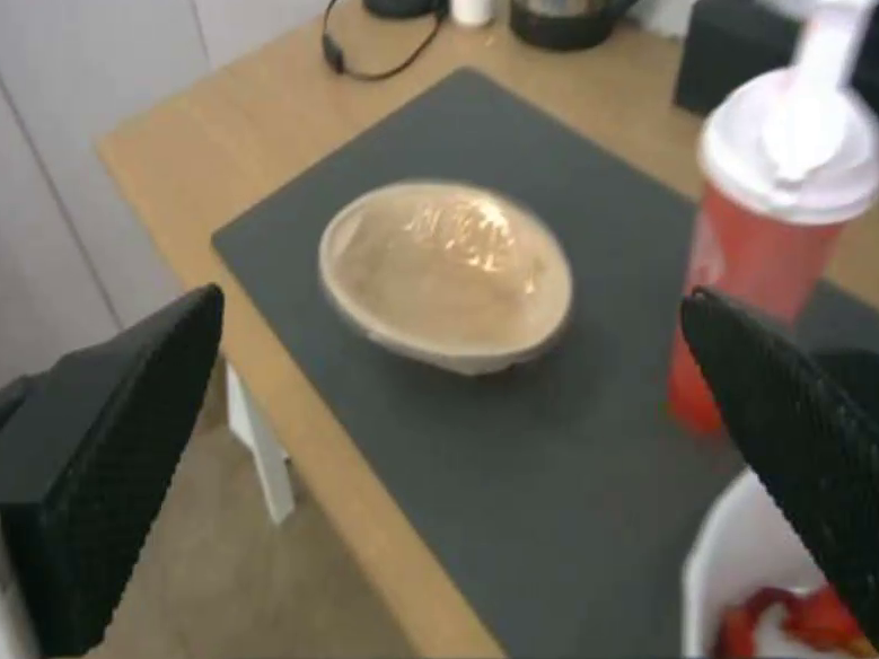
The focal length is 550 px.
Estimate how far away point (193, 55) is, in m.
1.277
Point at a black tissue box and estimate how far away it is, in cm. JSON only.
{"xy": [738, 41], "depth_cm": 58.6}
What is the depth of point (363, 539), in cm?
39.7
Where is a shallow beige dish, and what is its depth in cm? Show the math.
Pixel: (445, 272)
Opposite edges: (323, 233), (569, 312)
Size in pixels = sqrt((569 - 323)^2 + (312 - 233)^2) = 258 px
Actual size: about 21.6 cm
Distance from the camera = focal length * actual size / size in pixels = 550 * 21.6 / 258 = 46.0 cm
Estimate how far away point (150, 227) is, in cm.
62.7
